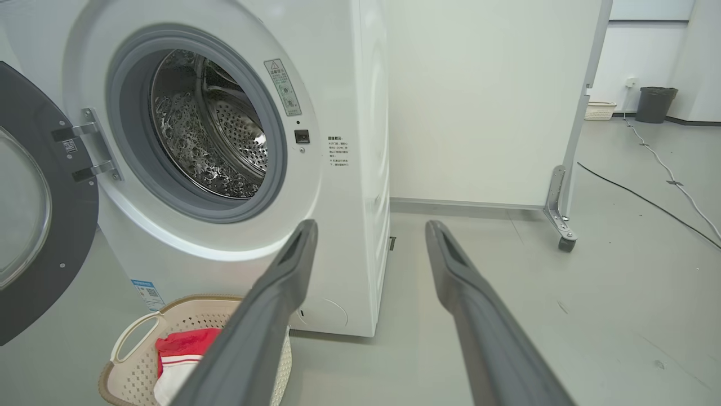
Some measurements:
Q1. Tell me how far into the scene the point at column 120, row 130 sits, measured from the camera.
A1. 0.470 meters

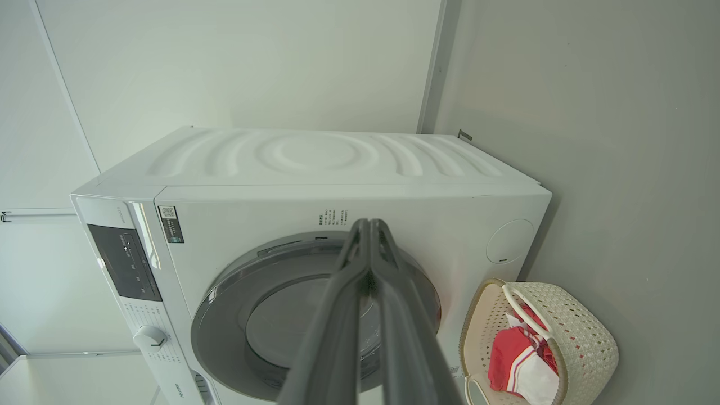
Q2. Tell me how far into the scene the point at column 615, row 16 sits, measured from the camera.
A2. 0.424 meters

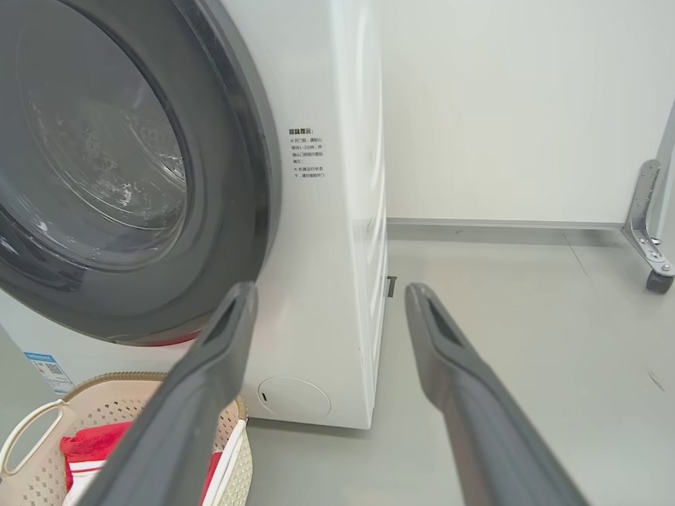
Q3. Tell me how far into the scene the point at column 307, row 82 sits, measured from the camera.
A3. 0.313 meters

